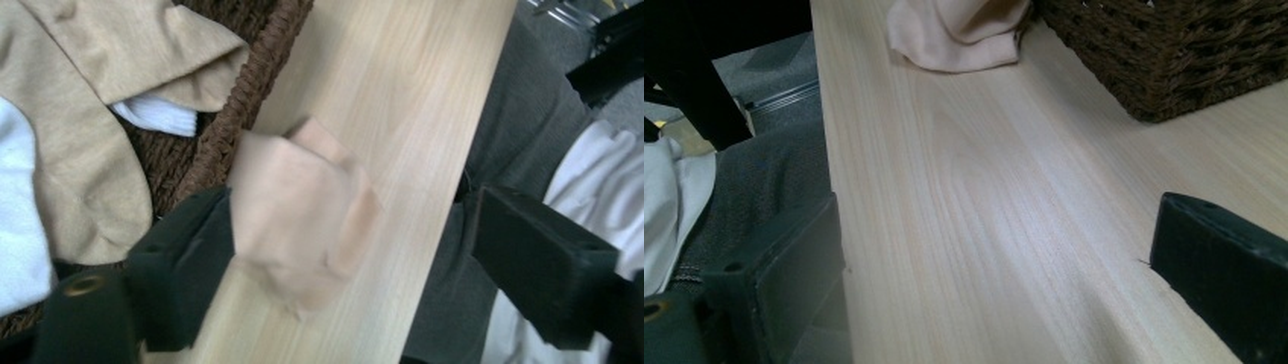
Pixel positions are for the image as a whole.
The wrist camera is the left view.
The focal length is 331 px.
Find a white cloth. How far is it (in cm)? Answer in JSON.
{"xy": [158, 114], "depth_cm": 19.9}
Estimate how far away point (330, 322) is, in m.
0.236
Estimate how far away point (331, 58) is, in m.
0.247
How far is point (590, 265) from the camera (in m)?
0.063
